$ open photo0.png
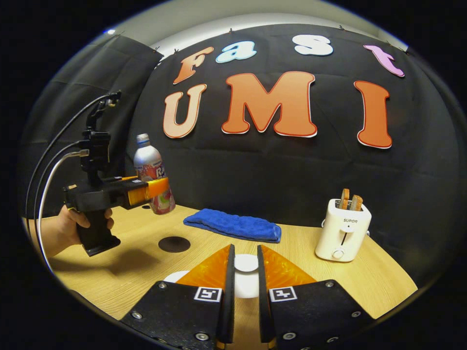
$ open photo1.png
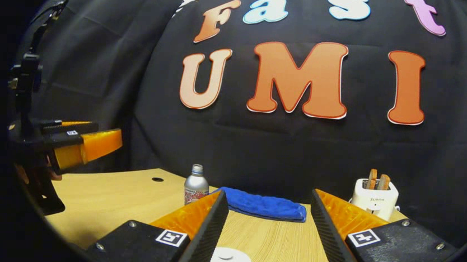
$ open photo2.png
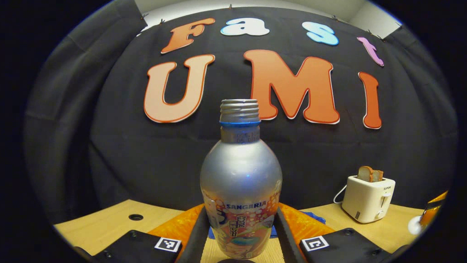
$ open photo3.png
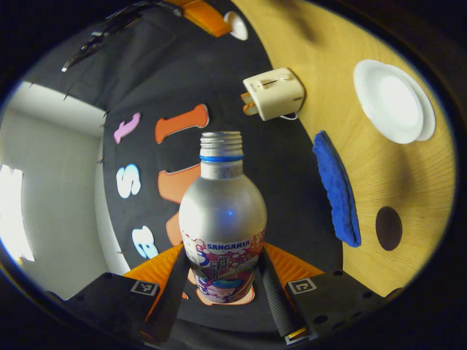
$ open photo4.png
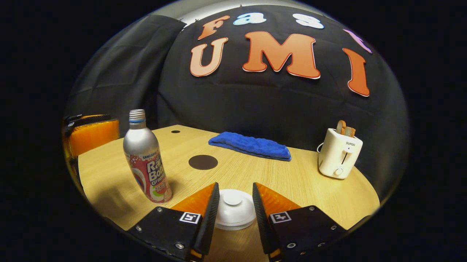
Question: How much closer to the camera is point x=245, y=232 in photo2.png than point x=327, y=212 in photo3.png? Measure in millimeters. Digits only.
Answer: 364

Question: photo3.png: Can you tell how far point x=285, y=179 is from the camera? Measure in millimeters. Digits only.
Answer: 529

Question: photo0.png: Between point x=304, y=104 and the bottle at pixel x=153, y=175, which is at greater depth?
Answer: point x=304, y=104

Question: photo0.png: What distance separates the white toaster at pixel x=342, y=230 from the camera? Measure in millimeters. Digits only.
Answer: 268

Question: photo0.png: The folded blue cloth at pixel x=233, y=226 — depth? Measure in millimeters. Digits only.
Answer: 504

